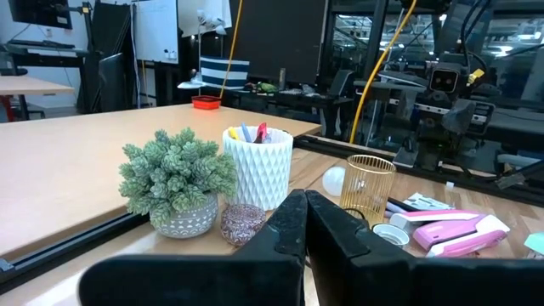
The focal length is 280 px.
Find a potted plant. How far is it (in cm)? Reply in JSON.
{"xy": [176, 173], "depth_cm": 33.6}
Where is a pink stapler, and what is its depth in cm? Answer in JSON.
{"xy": [454, 232], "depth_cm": 39.8}
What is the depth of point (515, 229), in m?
0.47
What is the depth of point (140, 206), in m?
0.32
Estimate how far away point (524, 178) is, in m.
0.65
